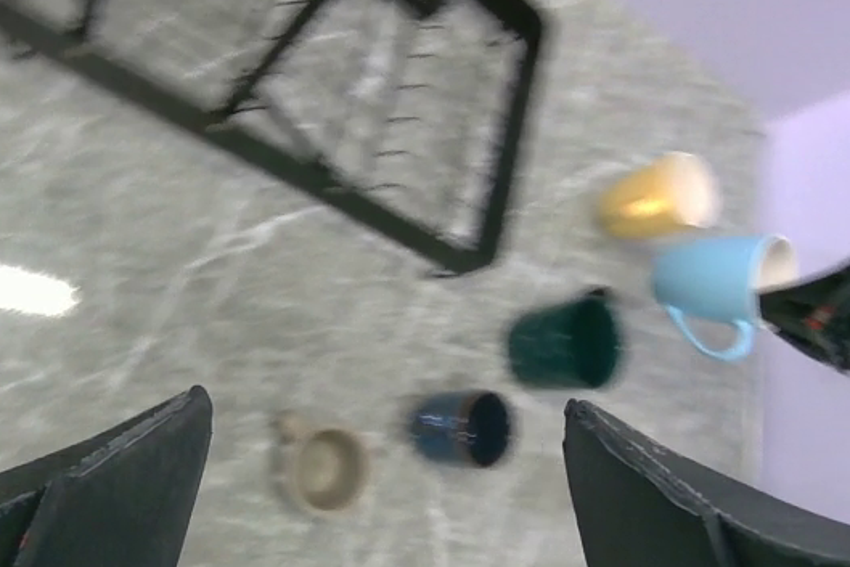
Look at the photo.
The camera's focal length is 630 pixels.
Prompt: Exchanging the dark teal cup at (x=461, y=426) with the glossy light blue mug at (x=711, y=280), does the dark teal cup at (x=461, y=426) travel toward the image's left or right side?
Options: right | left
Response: right

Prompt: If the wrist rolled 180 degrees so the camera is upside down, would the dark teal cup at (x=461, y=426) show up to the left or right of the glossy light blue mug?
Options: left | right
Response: right

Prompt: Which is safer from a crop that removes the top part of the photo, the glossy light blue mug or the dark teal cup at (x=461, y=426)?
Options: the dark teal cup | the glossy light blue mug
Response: the dark teal cup

